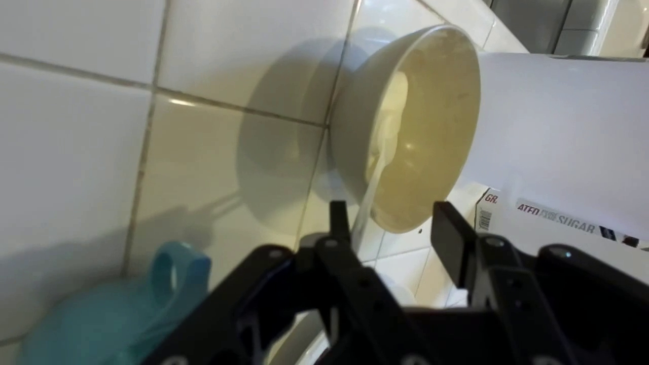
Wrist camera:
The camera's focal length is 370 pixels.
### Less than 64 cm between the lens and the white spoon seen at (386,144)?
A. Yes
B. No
A.

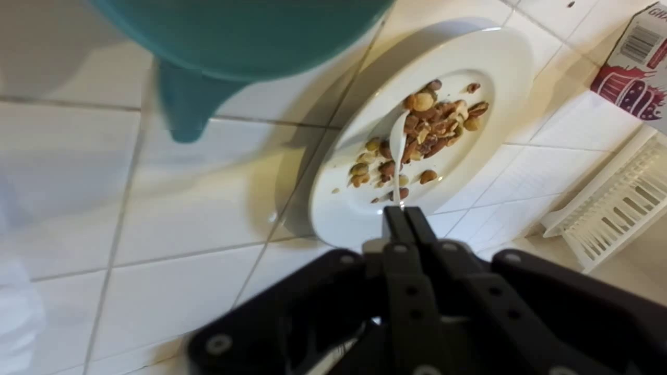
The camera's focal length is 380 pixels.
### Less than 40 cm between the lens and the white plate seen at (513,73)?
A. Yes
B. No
A.

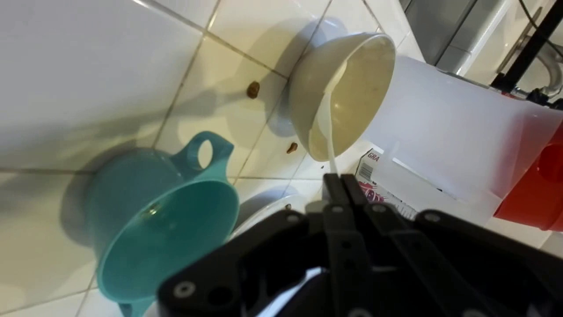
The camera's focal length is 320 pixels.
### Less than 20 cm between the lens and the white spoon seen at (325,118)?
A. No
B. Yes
A.

